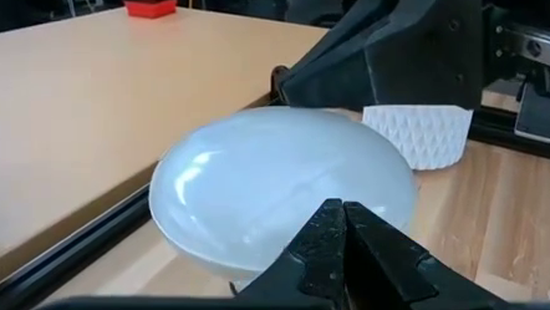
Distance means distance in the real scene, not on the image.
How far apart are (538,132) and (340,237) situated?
486 millimetres

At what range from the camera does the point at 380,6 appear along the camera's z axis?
0.17m

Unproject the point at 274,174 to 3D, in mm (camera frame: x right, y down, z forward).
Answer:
(0, 7, 147)

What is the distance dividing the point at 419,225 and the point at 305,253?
12.43 inches

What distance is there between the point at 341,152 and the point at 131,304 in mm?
123

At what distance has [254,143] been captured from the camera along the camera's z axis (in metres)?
0.16

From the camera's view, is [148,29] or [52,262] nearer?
[52,262]

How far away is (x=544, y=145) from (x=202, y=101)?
0.46 m

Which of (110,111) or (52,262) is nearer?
(52,262)

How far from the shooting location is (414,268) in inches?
2.62

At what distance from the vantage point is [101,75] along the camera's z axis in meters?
0.70

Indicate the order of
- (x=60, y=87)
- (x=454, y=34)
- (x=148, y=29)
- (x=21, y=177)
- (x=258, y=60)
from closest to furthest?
(x=454, y=34) < (x=21, y=177) < (x=60, y=87) < (x=258, y=60) < (x=148, y=29)

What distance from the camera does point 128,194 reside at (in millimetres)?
431

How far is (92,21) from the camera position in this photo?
1.05 meters

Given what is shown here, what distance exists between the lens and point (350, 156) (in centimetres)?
15.1

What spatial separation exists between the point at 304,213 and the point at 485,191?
33.5 centimetres

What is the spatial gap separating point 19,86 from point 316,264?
740 mm

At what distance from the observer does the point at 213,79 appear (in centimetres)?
68.6

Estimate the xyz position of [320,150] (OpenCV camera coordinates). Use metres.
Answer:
(0.017, -0.002, 0.153)

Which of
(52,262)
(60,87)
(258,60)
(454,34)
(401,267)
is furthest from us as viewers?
(258,60)

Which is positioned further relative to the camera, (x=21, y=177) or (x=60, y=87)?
(x=60, y=87)

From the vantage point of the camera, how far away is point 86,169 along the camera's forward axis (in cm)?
45.1

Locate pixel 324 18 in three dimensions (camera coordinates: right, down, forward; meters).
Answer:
(0.258, -0.715, 2.086)
